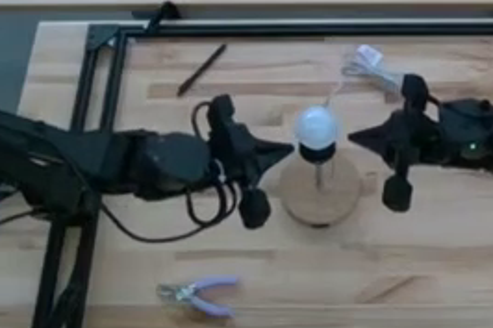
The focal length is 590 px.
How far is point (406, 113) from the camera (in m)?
0.754
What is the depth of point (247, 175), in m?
0.791
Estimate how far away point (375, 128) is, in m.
0.838
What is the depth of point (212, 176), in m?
0.779
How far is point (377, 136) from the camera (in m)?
0.844
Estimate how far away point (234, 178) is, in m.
0.800
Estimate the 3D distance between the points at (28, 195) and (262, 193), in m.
0.380
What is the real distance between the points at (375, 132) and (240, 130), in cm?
19.7
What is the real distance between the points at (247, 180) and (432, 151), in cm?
25.4
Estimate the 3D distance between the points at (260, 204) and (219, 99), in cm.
16.3
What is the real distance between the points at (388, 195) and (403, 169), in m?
0.050
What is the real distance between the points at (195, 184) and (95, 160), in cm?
12.7
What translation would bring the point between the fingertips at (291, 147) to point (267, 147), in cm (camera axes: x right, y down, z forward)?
-3.3, -0.2, -2.7
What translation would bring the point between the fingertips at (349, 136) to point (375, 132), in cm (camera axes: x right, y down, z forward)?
3.6, -0.6, -2.6
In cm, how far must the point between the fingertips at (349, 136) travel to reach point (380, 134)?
5.1
